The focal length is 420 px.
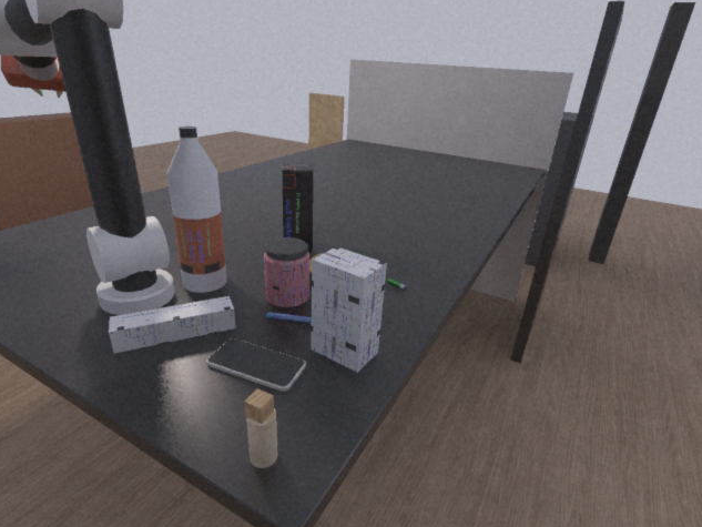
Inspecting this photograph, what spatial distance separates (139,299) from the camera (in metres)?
0.752

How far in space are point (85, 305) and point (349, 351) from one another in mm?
510

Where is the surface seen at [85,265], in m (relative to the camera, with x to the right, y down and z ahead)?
(-0.577, 0.005, 0.921)

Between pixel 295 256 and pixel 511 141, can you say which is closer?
pixel 295 256

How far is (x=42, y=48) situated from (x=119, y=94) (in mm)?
249

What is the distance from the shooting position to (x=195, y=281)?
83.4 centimetres

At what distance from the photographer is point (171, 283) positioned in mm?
809

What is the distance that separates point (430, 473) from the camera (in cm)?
133.3

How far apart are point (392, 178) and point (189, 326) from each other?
3.919ft

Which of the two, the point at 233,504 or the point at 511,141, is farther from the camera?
the point at 511,141

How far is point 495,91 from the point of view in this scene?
1.989 m

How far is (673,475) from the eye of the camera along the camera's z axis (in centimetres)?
137.4

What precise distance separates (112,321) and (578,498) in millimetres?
1374

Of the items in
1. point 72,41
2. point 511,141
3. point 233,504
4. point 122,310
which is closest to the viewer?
point 233,504

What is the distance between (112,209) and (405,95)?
5.984 ft

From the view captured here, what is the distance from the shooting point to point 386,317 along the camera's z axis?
798mm

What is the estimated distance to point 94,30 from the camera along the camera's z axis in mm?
617

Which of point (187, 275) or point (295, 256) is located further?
point (187, 275)

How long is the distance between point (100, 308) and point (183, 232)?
204 mm

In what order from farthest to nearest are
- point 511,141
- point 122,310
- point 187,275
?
point 511,141 > point 187,275 > point 122,310

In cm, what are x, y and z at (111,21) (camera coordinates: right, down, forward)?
(-36.0, -36.4, 63.6)

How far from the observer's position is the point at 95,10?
24.01 inches

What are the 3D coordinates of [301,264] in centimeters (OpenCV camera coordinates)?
(-9.1, 0.2, 77.7)
